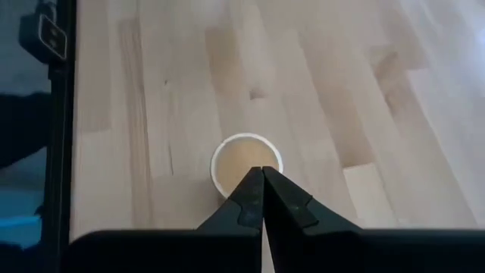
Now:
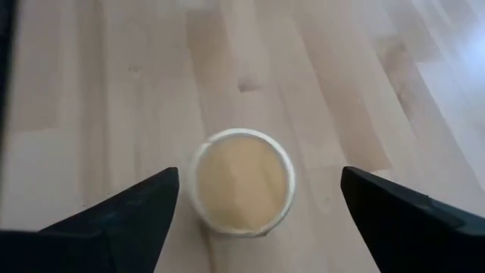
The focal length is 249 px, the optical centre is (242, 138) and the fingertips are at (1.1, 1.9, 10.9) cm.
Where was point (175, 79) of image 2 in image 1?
[197, 90]
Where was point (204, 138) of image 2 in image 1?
[221, 139]
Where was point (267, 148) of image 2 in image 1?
[264, 148]
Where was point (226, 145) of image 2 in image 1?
[235, 146]
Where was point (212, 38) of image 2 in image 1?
[227, 52]
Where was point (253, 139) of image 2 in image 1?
[254, 142]
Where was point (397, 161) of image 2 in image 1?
[382, 156]
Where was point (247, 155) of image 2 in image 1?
[250, 154]
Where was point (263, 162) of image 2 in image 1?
[261, 159]
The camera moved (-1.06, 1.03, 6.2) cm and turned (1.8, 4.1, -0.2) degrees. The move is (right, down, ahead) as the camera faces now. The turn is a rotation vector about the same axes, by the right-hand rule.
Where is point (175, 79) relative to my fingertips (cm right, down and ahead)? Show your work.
In image 1: (197, 90)
Lens distortion: small
Without the rotation = (197, 90) rotated by (-1.8, -4.1, 0.2) degrees = (179, 97)
Parallax in y = 97 - 79 = 18 px
Pixels from centre = 97 - 138 = -41 px
Depth = (focal length * move down - pixels from centre * move ahead) / parallax = (249 * 1.03 - (-41) * 6.2) / 18 = (256.47 - (-254.2)) / 18 = 510.67 / 18 = 28.4 cm
Right of the camera = (x - centre x) * depth / focal length = (175 - 242) * 28.4 / 249 = -7.6 cm
Down from the camera = (y - centre y) * depth / focal length = (79 - 138) * 28.4 / 249 = -6.7 cm
From the fingertips = (right, down, depth) - fingertips = (-7.6, -6.7, 28.4) - (1.1, 1.9, 10.9) = (-8.7, -8.6, 17.5) cm
Is that point where the fingertips would close? no
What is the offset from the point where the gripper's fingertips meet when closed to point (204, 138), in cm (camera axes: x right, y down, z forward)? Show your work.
In image 1: (221, 139)
Lens distortion: small
Without the rotation = (221, 139) rotated by (-1.8, -4.1, 0.2) degrees = (203, 147)
Parallax in y = 147 - 138 = 9 px, too small to triangulate
Depth by eye ~ 26.0 cm
Right of the camera = (x - centre x) * depth / focal length = (204 - 242) * 26.0 / 249 = -4.0 cm
Down from the camera = (y - centre y) * depth / focal length = (138 - 138) * 26.0 / 249 = 0.0 cm
From the fingertips = (right, down, depth) - fingertips = (-4.0, 0.0, 26.0) - (1.1, 1.9, 10.9) = (-5.1, -1.9, 15.1) cm
Is that point where the fingertips would close? no
